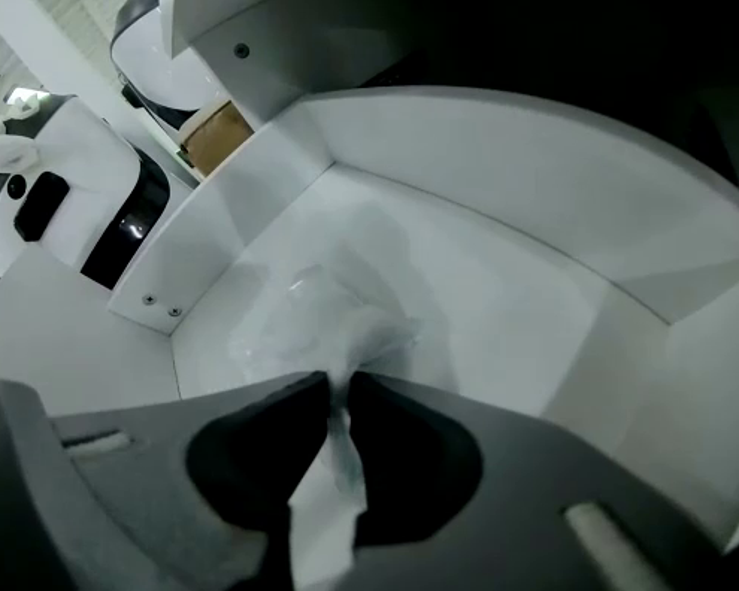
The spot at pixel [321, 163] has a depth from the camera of 22.8 cm.
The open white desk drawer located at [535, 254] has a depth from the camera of 13.2 cm.
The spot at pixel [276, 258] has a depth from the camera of 20.3 cm.
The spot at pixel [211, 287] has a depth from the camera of 22.0 cm.
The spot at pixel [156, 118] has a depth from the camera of 36.5 cm.
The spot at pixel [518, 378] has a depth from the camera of 11.6 cm.
